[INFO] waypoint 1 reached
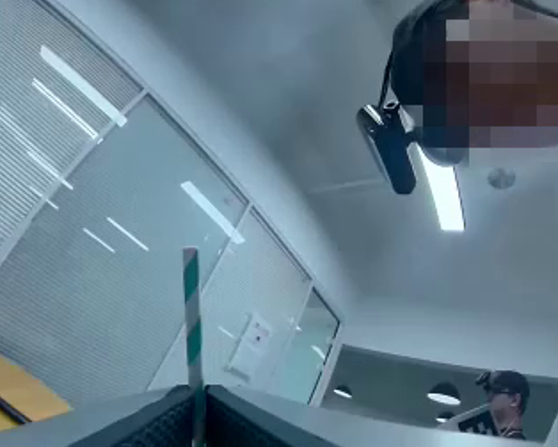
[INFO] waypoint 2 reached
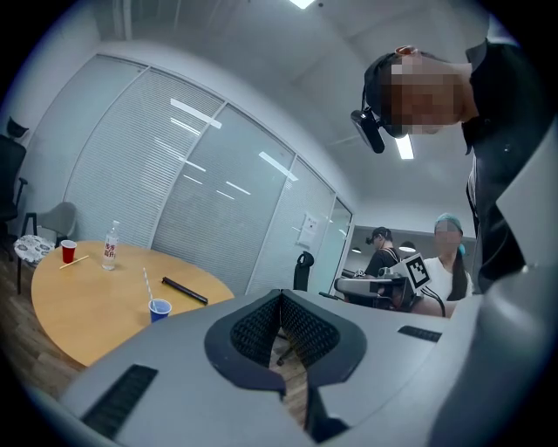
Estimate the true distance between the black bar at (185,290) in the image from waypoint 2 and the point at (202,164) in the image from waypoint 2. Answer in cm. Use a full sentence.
The black bar at (185,290) in the image from waypoint 2 and the point at (202,164) in the image from waypoint 2 are 109 cm apart.

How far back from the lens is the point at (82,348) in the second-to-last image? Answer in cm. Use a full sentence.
In camera coordinates, the point at (82,348) in the second-to-last image has a depth of 102 cm.

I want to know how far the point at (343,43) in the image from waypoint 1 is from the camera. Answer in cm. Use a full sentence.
The range from the camera to the point at (343,43) in the image from waypoint 1 is 206 cm.

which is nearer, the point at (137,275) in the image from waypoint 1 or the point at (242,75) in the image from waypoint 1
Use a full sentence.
Looking at the point at (137,275) in the image from waypoint 1 and the point at (242,75) in the image from waypoint 1, the camera sits closer to the point at (137,275) in the image from waypoint 1.

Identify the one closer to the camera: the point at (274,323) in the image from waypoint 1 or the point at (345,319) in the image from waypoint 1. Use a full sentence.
Checking the point at (274,323) in the image from waypoint 1 against the point at (345,319) in the image from waypoint 1, the one with less depth is the point at (274,323) in the image from waypoint 1.

